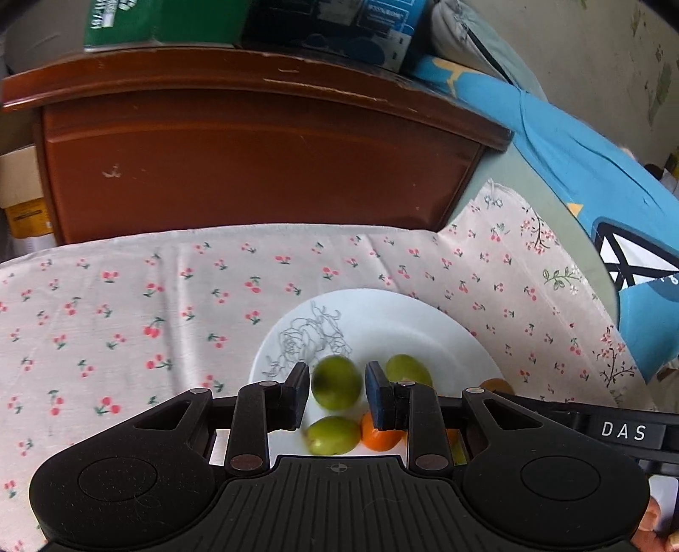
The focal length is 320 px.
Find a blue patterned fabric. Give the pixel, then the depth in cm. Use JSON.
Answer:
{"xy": [594, 182], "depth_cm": 22.8}

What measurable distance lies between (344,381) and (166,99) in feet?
0.72

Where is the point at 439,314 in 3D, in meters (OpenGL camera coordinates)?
(0.089, -0.019, -0.276)

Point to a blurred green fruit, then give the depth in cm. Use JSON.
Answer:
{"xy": [336, 382], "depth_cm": 14.4}

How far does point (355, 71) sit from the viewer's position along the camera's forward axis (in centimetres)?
19.6

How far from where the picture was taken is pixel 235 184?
0.829 ft

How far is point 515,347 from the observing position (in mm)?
301

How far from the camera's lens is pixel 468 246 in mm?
373

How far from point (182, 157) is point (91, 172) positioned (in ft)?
0.26

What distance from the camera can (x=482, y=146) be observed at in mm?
324

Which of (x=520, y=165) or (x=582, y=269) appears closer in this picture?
(x=582, y=269)

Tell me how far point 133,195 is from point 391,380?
24.9 centimetres

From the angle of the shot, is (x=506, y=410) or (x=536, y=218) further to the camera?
(x=536, y=218)

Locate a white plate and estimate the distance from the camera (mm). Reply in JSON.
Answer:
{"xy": [415, 322], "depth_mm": 266}

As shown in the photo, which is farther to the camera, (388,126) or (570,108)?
(570,108)

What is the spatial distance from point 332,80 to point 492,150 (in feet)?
0.80

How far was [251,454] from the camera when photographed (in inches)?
2.50

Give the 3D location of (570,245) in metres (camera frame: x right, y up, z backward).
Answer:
(0.239, 0.050, -0.263)

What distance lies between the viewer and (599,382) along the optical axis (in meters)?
0.23

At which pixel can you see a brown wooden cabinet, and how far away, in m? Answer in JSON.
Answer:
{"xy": [255, 161], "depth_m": 0.242}

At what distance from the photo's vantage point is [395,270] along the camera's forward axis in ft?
1.05

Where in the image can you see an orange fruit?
(380,437)
